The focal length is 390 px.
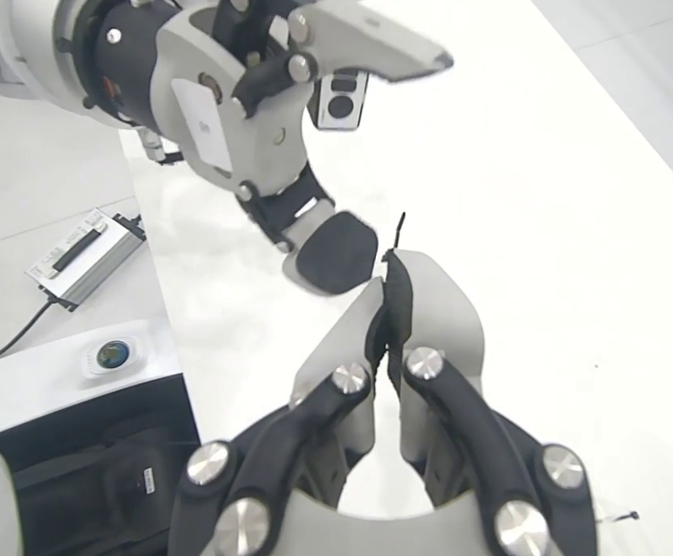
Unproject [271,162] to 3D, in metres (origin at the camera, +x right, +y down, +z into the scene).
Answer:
(-0.028, -0.056, 0.185)

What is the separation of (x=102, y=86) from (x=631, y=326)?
0.448m

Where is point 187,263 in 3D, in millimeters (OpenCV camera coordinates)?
(-141, -14, 392)

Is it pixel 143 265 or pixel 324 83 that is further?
pixel 143 265

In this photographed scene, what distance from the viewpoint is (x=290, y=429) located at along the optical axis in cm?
7.5

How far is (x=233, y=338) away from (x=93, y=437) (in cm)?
52.3

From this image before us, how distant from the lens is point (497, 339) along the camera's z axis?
0.335m

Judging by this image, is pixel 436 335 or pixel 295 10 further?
pixel 295 10

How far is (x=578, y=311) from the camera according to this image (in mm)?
334

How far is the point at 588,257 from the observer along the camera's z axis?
352 mm

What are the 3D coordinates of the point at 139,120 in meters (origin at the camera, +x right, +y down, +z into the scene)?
(-0.091, -0.075, 0.192)

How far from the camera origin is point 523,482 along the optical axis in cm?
5.8

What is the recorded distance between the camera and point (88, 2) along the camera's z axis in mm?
170

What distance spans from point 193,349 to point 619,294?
426 mm

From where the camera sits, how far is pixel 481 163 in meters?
0.407

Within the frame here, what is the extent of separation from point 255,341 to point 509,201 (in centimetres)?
30.8

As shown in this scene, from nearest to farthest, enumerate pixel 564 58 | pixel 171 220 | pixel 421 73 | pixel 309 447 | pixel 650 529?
pixel 309 447, pixel 421 73, pixel 650 529, pixel 171 220, pixel 564 58

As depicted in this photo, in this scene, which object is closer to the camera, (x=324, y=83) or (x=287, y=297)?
(x=324, y=83)

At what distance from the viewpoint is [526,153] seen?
40.5 cm

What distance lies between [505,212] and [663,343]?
206 millimetres

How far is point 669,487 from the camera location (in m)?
0.271

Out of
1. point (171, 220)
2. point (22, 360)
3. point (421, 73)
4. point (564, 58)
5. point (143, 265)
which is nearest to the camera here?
point (421, 73)

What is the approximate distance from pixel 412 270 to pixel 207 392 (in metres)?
0.291
